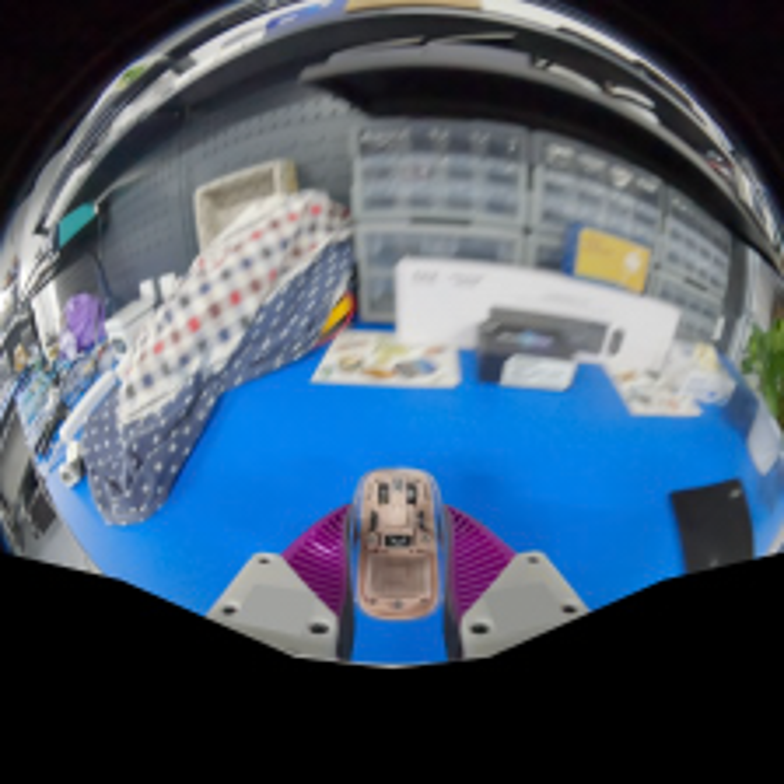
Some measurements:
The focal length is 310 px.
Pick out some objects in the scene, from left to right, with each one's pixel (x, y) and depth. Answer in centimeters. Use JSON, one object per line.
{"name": "checkered cloth", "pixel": [194, 334], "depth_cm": 36.0}
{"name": "beige basket", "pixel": [215, 204], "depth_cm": 57.0}
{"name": "checkered cloth", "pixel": [278, 302], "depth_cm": 43.1}
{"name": "purple object", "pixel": [316, 558], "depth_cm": 9.9}
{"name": "purple object", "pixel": [481, 554], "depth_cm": 10.2}
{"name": "black box", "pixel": [505, 334], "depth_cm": 43.2}
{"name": "yellow box", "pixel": [600, 257], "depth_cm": 35.3}

